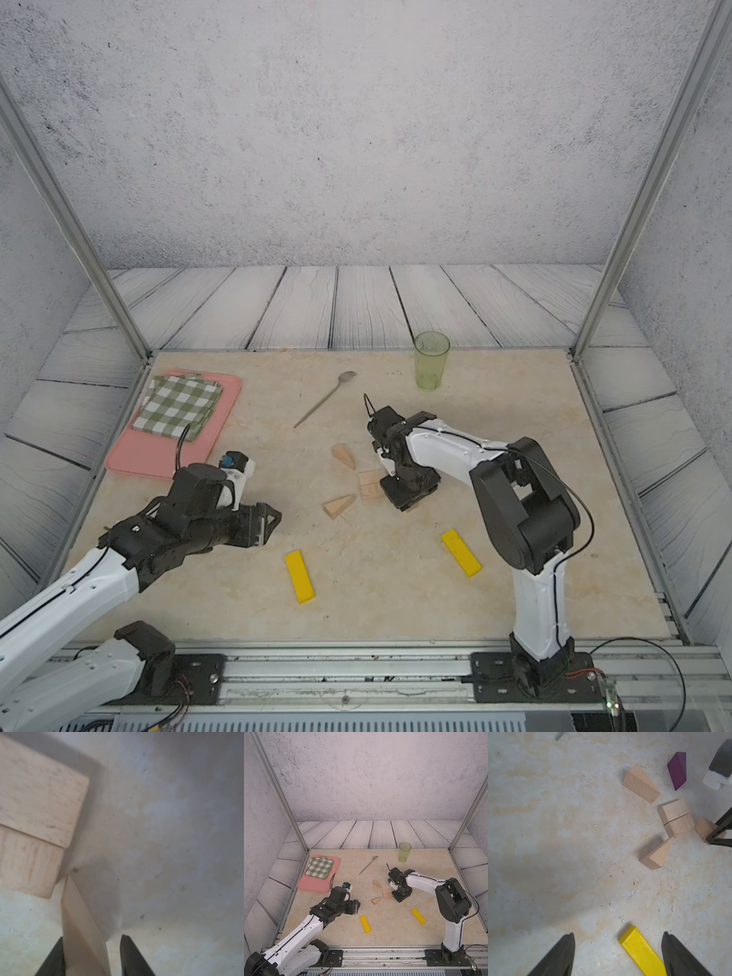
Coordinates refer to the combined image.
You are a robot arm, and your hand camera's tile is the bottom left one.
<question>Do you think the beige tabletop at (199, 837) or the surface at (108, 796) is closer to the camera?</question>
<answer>surface at (108, 796)</answer>
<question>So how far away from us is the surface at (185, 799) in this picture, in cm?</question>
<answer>7.9</answer>
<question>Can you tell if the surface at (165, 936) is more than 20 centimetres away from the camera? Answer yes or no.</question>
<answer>No.</answer>
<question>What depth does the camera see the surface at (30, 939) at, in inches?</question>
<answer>3.5</answer>
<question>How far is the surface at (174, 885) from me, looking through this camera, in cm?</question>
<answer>9.9</answer>
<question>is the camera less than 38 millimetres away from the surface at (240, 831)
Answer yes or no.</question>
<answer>No.</answer>
